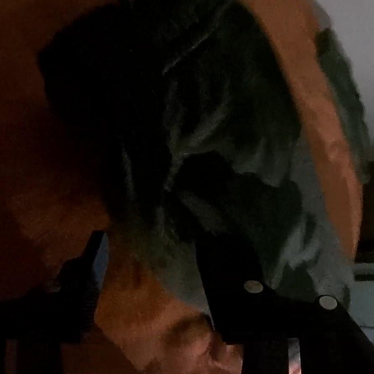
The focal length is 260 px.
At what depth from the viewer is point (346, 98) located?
66.3cm

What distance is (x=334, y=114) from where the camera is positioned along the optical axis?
1.760 ft

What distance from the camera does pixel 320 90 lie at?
49.2 centimetres

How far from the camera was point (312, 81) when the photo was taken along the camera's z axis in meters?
0.465

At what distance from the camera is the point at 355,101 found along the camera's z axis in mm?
703

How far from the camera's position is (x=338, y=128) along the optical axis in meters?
0.554

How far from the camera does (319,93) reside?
0.478 metres
